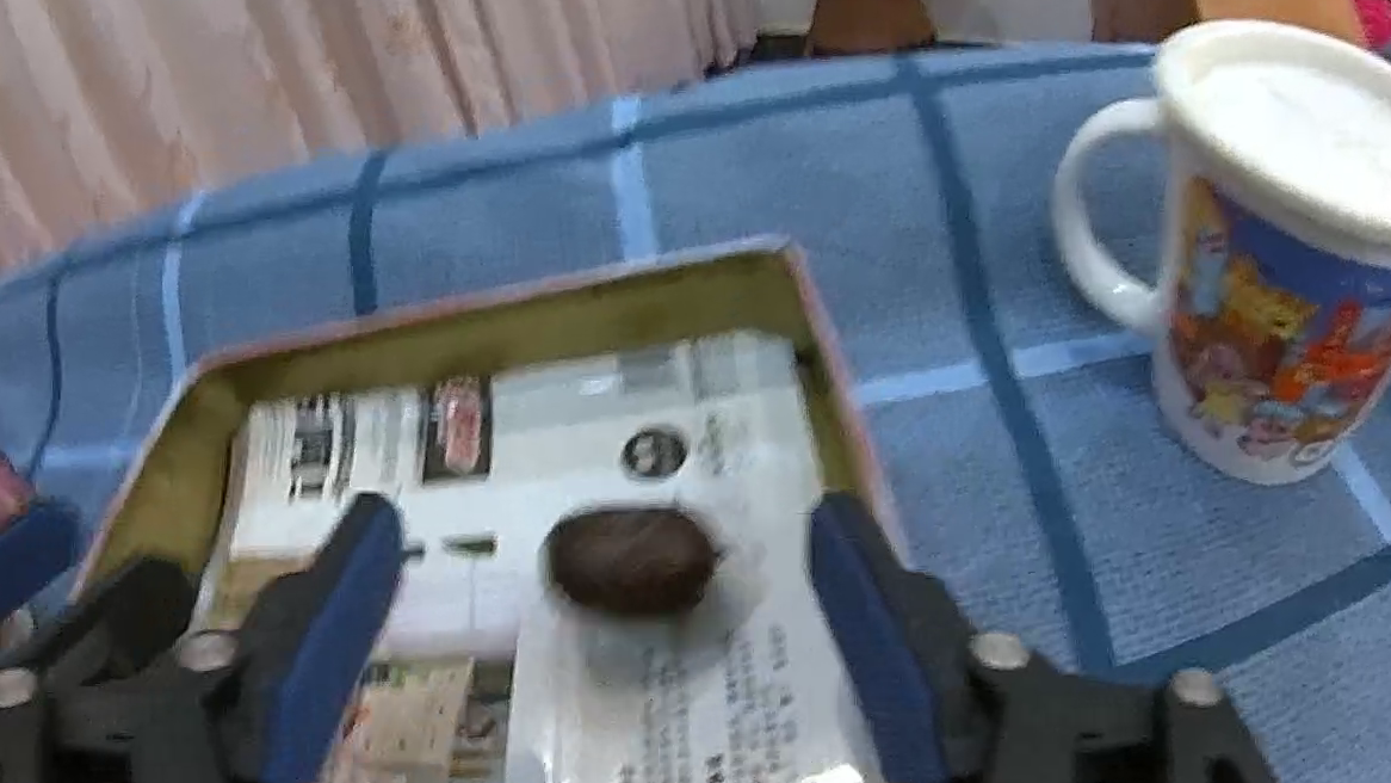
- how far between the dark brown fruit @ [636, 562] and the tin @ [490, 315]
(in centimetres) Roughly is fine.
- 10 cm
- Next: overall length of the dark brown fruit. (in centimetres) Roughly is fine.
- 4 cm
